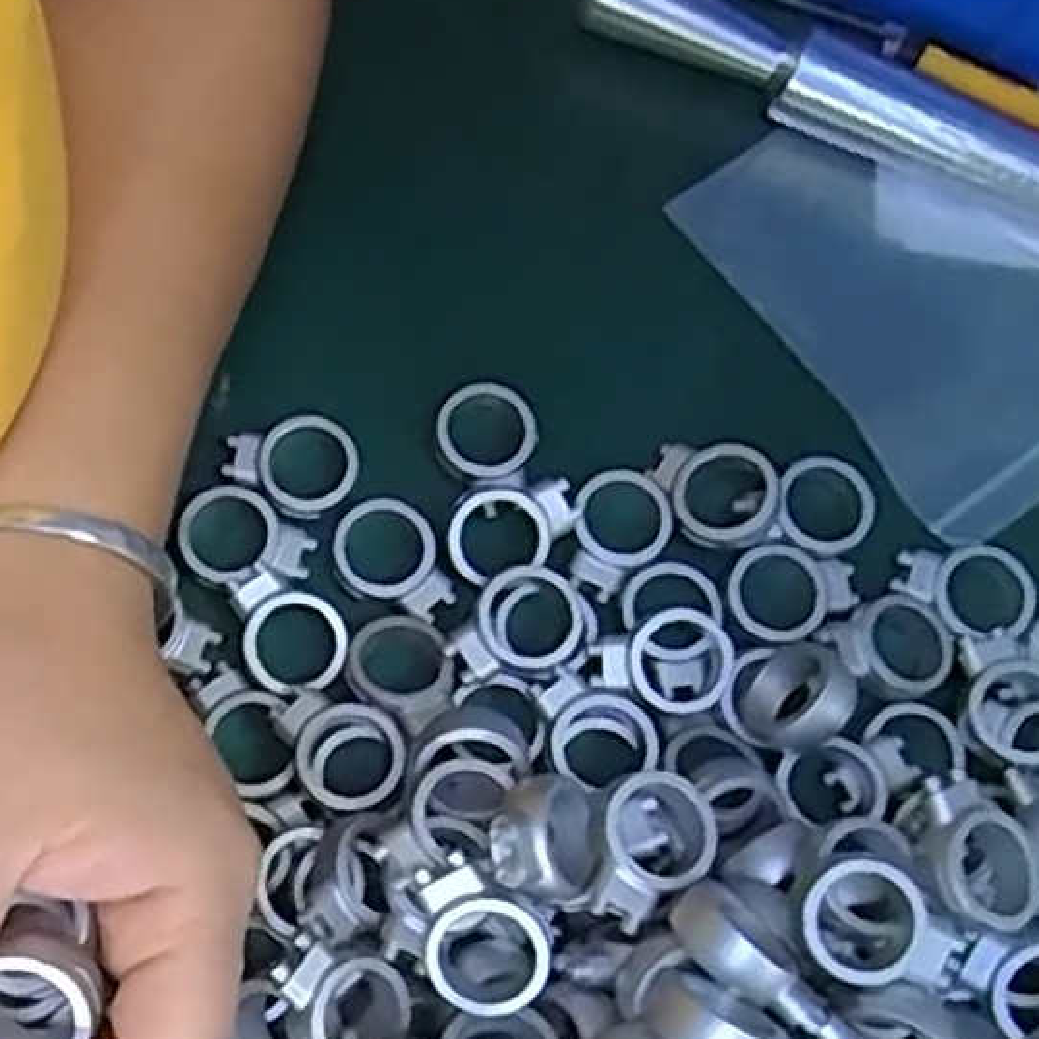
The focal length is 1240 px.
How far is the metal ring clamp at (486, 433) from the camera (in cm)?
32.0
